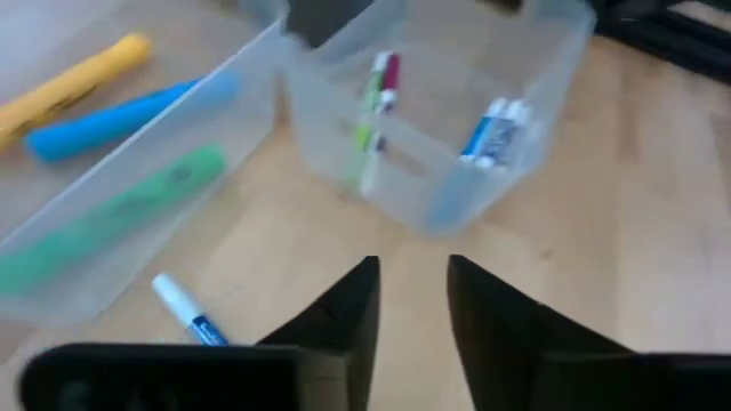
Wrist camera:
Query: Which lies at a shorter distance from the camera: the blue-and-white marker at [189, 314] or the point at [340, 174]?
Result: the blue-and-white marker at [189, 314]
Query: Tell me if the point at [178, 290] is beyond 0.4 meters from the camera. (yes/no)
Result: no
Query: From where this photo was taken, how far away is the point at [442, 123] in m? Roughly is fine.
Result: 0.29 meters
Query: depth of the point at [596, 236]
Report lengths in m. Roughly is fine.
Result: 0.26 meters
Query: depth from camera for the point at [74, 257]
Report lengths in m. Roughly is fine.
Result: 0.18 meters
